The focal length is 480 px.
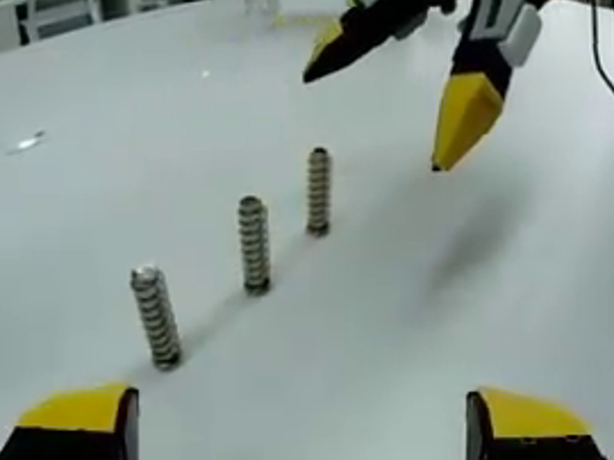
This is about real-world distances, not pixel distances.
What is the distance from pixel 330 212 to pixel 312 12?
0.853 meters

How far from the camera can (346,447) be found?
0.192 metres

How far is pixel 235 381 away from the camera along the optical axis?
8.77 inches

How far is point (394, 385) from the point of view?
0.219m

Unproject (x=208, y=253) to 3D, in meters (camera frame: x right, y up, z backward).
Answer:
(-0.063, -0.016, -0.304)

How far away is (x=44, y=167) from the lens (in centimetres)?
40.9

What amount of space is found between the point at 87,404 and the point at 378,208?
278mm

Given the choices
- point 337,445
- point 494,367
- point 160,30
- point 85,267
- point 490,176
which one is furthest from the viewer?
point 160,30

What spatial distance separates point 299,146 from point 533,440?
1.212 ft

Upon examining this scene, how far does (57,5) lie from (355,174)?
3.007 m

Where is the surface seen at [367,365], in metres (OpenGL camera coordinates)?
(0.029, -0.067, -0.230)

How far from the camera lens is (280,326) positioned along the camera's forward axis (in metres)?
0.253

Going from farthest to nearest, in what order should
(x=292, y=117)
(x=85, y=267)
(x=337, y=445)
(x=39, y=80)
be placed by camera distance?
(x=39, y=80) → (x=292, y=117) → (x=85, y=267) → (x=337, y=445)

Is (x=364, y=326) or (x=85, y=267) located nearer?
(x=364, y=326)

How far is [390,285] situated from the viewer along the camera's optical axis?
0.277 meters

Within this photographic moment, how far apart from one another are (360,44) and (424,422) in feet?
0.787

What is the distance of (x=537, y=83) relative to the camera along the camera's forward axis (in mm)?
600

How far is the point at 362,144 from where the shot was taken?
436 mm

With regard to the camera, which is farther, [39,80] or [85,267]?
[39,80]

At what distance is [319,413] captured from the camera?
8.17 inches

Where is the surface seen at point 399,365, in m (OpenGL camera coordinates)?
(0.045, -0.068, -0.229)

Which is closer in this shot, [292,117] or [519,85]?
[292,117]

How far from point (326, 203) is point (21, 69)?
2.432 ft
